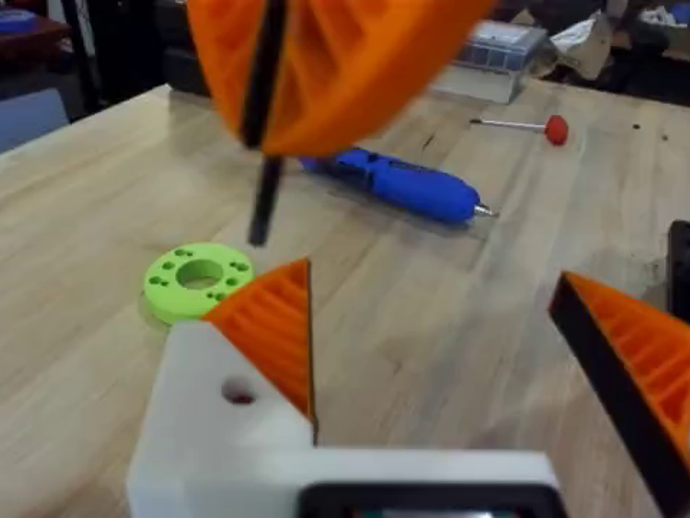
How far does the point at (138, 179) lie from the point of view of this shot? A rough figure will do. Approximately 57cm.
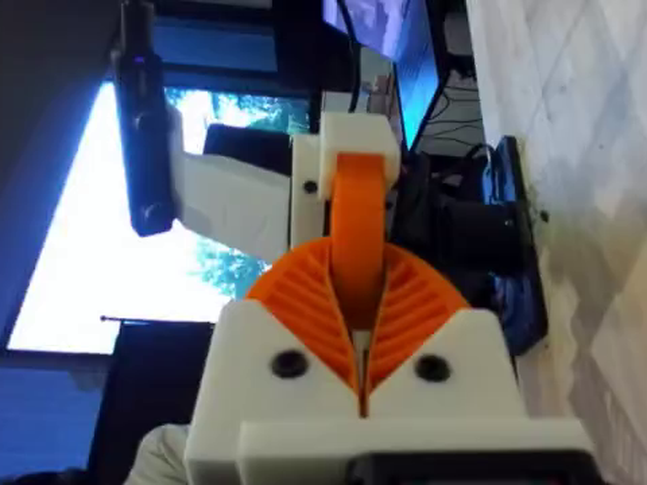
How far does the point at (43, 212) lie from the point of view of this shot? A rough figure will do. Approximately 254cm.
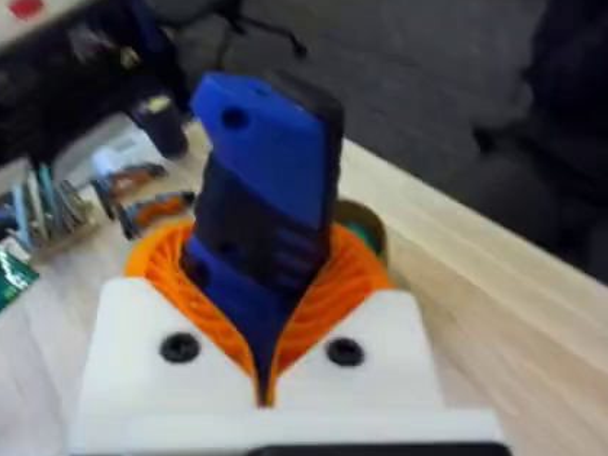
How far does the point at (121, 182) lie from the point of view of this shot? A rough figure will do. Approximately 90cm.
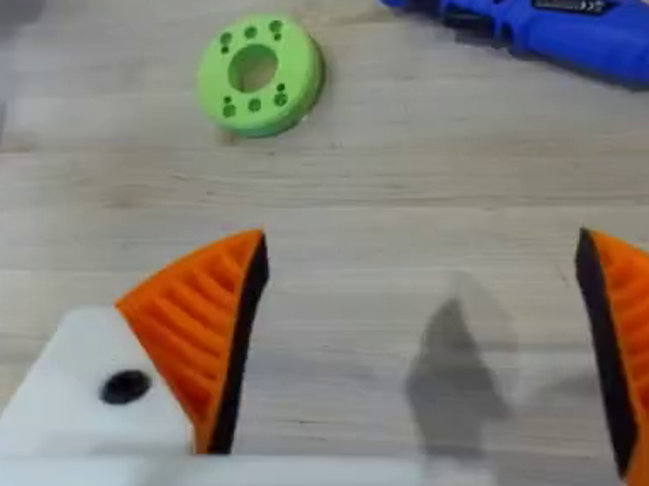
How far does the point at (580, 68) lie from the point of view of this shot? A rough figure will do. Approximately 38cm.
